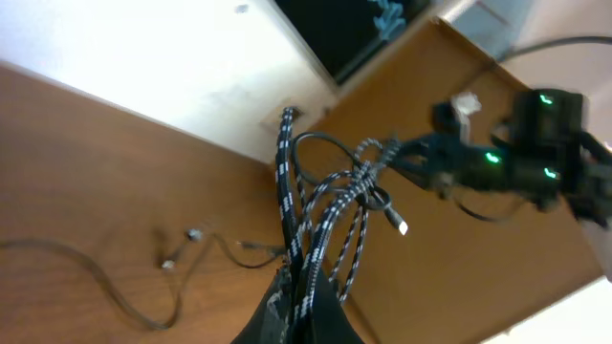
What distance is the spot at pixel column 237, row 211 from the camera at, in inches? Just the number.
30.5
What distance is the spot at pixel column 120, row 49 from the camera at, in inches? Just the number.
22.6
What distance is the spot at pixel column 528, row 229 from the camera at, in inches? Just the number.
33.2
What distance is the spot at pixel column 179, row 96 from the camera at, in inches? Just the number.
28.8
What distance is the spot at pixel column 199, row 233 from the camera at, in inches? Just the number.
23.5
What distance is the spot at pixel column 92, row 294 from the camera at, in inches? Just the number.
14.3
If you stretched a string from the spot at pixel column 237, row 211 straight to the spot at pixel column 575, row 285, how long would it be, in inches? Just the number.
34.5
